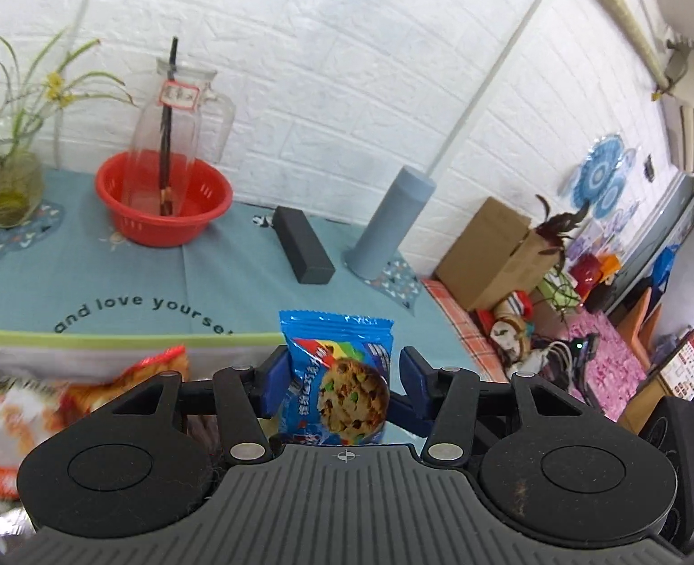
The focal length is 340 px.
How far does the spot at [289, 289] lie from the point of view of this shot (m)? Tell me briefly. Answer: In camera coordinates, the spot at [289, 289] has a depth of 0.44 meters.
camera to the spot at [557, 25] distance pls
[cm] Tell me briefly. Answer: The distance from the camera to the spot at [557, 25] is 44 centimeters.
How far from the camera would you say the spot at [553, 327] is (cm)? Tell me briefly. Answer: The range from the camera to the spot at [553, 327] is 77 centimeters.
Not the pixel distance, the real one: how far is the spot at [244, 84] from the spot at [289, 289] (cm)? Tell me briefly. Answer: The real-world distance between the spot at [244, 84] and the spot at [289, 289] is approximately 30 centimeters.
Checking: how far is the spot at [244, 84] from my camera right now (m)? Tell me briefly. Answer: The spot at [244, 84] has a depth from the camera of 0.41 meters.
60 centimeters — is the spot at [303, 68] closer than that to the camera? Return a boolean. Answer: True
